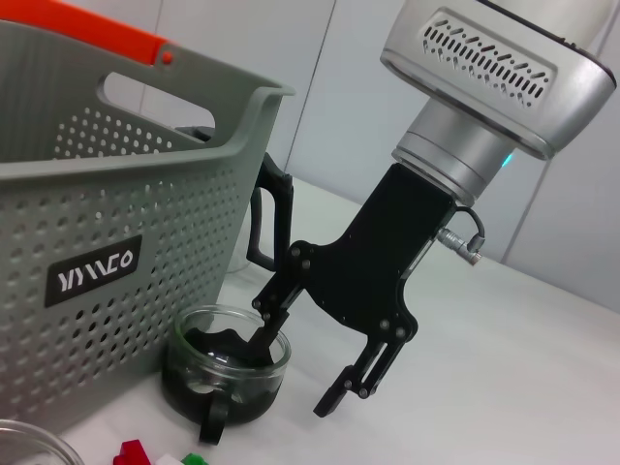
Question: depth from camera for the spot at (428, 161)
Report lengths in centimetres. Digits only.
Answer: 31.6

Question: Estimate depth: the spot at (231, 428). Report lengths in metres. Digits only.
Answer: 0.360

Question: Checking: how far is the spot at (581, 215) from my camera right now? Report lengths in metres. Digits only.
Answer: 0.842

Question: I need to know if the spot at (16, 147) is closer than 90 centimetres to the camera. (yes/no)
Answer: yes

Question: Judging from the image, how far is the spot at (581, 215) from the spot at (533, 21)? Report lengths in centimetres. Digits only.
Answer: 64.0

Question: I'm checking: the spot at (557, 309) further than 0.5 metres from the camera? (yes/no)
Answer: yes

